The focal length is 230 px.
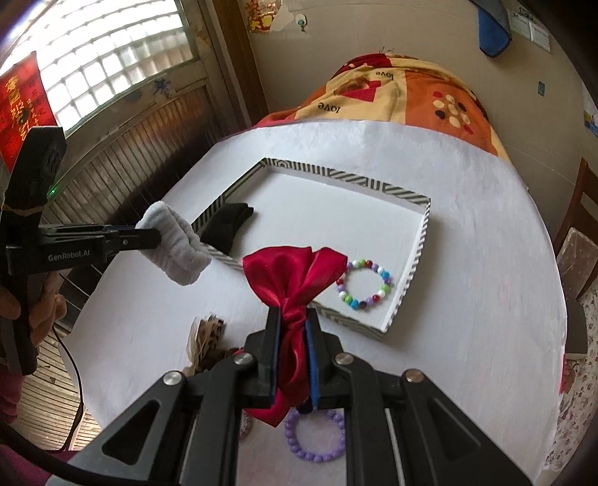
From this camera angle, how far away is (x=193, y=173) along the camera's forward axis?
21.12 inches

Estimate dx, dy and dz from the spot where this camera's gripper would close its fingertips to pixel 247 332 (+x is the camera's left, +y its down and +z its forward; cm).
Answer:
(5.1, 5.7, 13.5)

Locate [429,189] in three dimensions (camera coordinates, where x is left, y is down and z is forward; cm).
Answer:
(-24.9, -11.6, 34.0)

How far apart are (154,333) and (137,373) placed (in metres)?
0.070

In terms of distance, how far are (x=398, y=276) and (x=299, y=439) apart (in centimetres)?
22.6

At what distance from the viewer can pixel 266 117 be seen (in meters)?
0.516

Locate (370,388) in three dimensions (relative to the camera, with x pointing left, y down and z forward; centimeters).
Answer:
(-2.6, 4.3, 6.1)

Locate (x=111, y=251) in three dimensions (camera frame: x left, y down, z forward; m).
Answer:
(0.132, -0.003, 0.133)

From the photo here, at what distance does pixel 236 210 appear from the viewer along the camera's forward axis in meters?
0.363

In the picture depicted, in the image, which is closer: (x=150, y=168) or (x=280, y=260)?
(x=280, y=260)

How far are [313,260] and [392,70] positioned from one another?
682 mm

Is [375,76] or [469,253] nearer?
[469,253]

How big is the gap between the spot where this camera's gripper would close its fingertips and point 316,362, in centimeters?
5.3

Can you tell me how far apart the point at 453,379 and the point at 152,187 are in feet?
2.529

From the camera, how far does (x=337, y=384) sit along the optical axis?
0.230ft

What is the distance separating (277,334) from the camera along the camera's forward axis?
0.096 m

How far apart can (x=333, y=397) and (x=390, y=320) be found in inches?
6.55

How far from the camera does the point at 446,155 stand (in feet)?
1.103

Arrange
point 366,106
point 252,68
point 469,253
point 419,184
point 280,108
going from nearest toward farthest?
point 469,253 < point 419,184 < point 366,106 < point 252,68 < point 280,108

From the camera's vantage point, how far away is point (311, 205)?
37.6 centimetres

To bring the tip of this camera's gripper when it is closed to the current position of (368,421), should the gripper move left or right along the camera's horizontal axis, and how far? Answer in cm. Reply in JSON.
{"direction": "right", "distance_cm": 2.1}

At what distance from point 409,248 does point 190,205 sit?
1.394ft

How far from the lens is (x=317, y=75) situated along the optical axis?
0.609m

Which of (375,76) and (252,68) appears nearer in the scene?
(375,76)

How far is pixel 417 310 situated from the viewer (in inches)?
9.39

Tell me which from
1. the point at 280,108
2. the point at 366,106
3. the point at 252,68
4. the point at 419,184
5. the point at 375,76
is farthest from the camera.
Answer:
the point at 280,108

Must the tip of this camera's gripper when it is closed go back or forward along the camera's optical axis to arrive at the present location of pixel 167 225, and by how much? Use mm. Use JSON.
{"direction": "forward", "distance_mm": 61}
